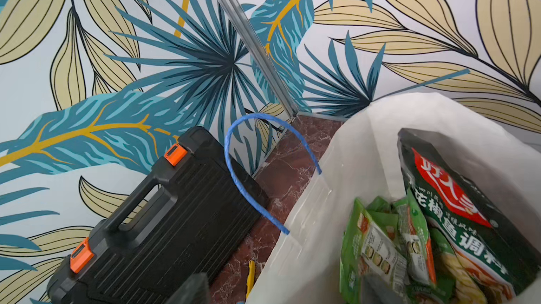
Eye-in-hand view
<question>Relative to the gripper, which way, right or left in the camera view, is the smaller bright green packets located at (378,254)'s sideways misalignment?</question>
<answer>Right.</answer>
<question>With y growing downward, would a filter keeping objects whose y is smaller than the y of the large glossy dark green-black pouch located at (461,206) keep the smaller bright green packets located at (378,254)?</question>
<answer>No.</answer>
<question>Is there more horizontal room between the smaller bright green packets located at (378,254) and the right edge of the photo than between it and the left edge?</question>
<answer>No.</answer>
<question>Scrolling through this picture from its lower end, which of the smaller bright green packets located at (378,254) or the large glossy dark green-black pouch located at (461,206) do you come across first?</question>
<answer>The smaller bright green packets.</answer>
